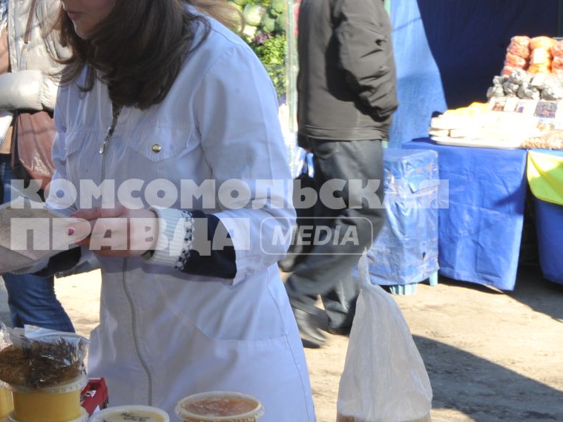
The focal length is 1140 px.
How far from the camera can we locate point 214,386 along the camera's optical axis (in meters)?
2.03

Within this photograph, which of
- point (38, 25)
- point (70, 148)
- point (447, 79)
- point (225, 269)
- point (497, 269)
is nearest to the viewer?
point (225, 269)

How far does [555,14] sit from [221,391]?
26.2 ft

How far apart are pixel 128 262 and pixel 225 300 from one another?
0.19 meters

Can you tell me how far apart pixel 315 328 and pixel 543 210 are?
1.60 meters

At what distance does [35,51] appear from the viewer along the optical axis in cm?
419

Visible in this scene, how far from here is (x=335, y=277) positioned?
589 cm

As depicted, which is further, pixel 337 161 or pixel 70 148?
pixel 337 161

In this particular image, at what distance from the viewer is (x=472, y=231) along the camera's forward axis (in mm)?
6619

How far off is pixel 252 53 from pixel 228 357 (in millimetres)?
559

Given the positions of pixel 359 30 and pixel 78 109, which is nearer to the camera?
pixel 78 109

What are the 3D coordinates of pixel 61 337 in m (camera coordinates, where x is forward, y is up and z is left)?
(1.73, -0.19, 0.34)

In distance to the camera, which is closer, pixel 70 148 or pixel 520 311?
pixel 70 148

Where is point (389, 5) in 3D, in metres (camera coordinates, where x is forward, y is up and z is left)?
(7.36, 1.30, -0.68)

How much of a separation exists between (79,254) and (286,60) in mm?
5612

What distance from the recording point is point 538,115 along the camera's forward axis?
691 cm

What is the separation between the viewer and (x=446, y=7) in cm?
832

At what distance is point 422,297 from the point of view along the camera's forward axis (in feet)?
21.4

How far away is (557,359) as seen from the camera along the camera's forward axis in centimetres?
543

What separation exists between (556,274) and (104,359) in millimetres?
4706

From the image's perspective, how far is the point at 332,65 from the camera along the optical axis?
18.9 ft

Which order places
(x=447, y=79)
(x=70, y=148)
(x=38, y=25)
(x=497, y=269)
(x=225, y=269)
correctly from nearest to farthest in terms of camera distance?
(x=225, y=269) < (x=70, y=148) < (x=38, y=25) < (x=497, y=269) < (x=447, y=79)

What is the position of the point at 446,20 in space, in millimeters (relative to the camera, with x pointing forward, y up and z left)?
(8351, 1367, -1170)
